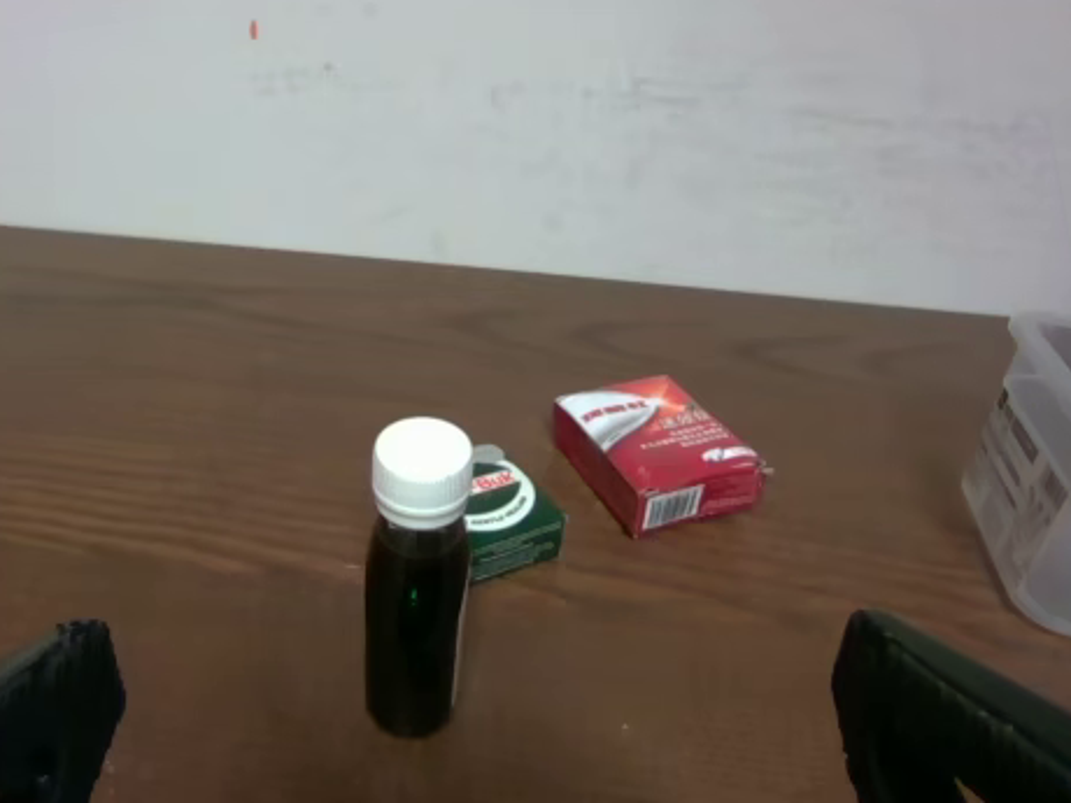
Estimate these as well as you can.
Question: Find the true width of the red box. Use inches. Answer in JSON.
Answer: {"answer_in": 3.0}

Question: Find the true width of the small dark bottle. Use inches. Answer in JSON.
Answer: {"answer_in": 1.2}

Question: At what distance from the camera does the green packet appear in inches? Answer in JSON.
Answer: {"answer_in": 12.8}

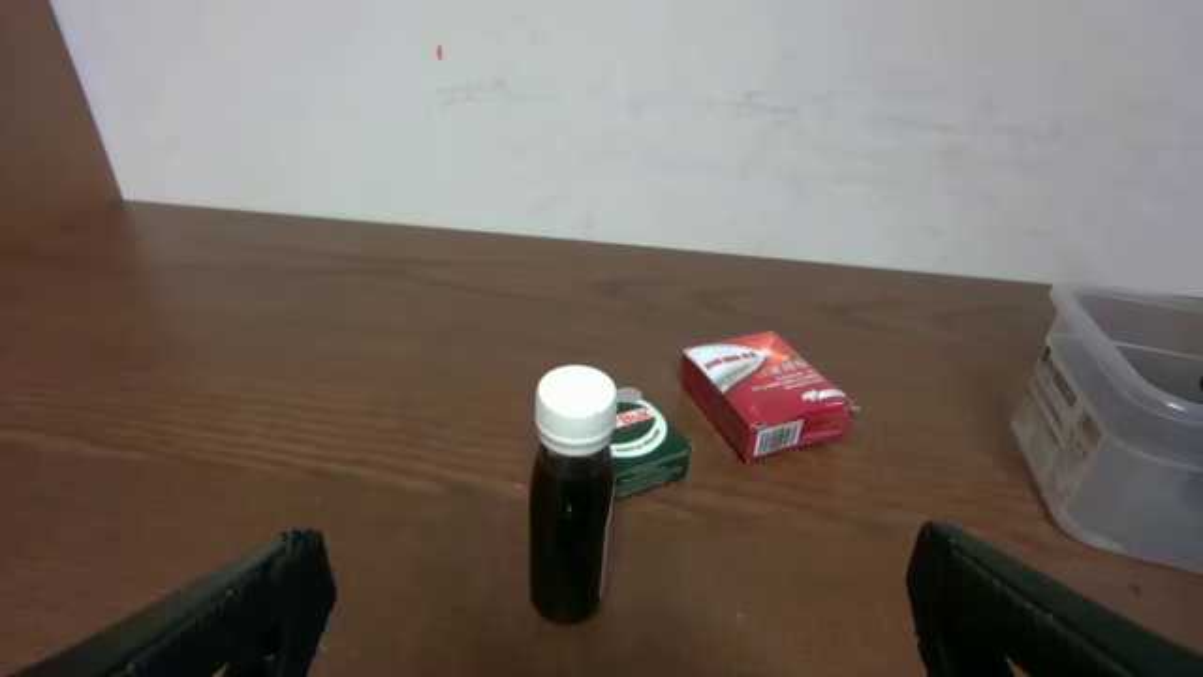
Question: At what distance from the camera does the small dark bottle appear in inches? Answer in JSON.
Answer: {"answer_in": 8.4}

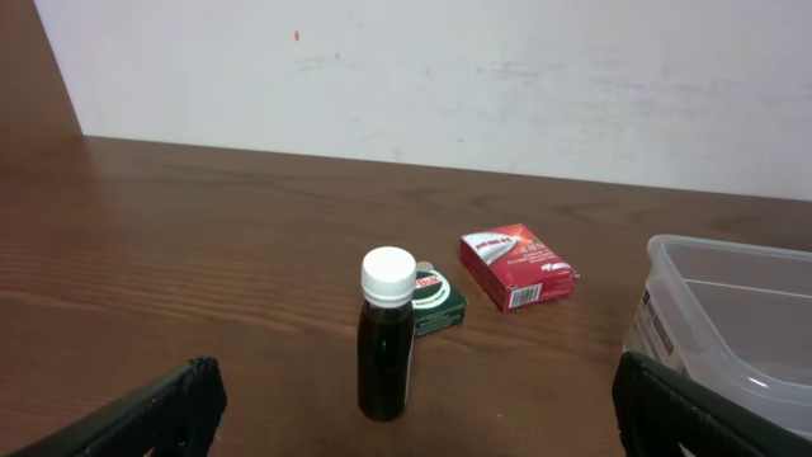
Question: At what distance from the camera does the small dark bottle appear in inches? Answer in JSON.
Answer: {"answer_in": 8.4}

